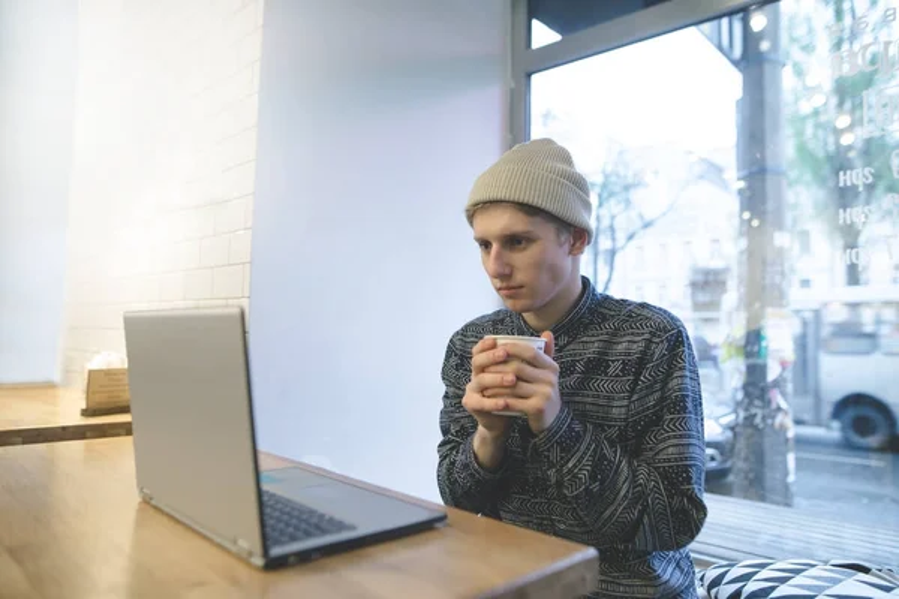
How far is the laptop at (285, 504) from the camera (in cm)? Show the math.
Endpoints: (126, 313), (360, 547)
Actual span ≈ 36.8 cm
Apparent span = √((360 − 126)² + (547 − 313)²) = 331 px
Focal length ≈ 650 px
Distance = focal length × actual span ÷ apparent span = 650 × 36.8 ÷ 331 = 72.3 cm
